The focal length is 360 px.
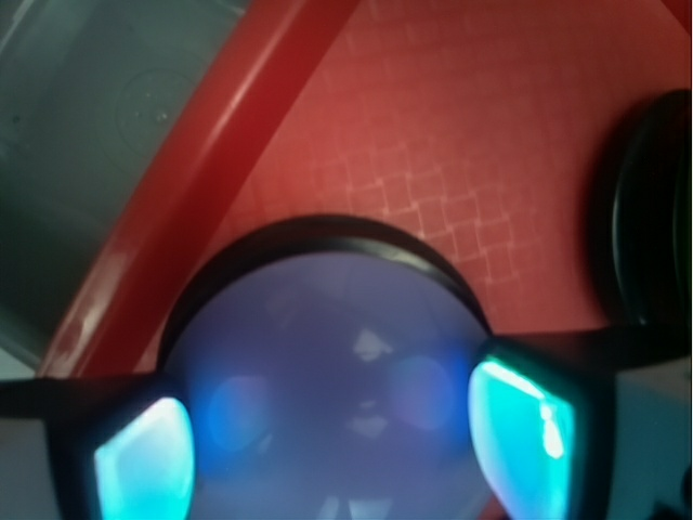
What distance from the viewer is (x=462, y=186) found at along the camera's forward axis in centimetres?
9.2

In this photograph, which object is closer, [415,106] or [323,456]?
[323,456]

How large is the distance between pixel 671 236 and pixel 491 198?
4.1 cm

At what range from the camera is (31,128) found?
0.309 ft

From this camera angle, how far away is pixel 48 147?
0.095 meters

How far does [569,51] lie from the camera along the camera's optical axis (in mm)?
91

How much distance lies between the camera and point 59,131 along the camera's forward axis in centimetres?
9.5

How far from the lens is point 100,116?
9.5 cm

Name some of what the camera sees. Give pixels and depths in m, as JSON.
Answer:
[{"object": "dome", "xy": [336, 356], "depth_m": 0.068}]

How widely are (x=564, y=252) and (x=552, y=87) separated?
1.78 inches

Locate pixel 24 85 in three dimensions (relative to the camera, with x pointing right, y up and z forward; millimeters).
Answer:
(-88, 52, 93)

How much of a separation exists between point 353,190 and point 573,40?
0.076 metres

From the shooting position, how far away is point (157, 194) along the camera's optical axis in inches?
2.87

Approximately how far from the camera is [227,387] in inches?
2.67

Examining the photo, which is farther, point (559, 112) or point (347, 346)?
point (559, 112)

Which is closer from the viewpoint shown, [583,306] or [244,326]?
[244,326]

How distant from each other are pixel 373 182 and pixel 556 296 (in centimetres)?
5.9

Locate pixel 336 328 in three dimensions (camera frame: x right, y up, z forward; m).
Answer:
(0.001, -0.012, 0.067)
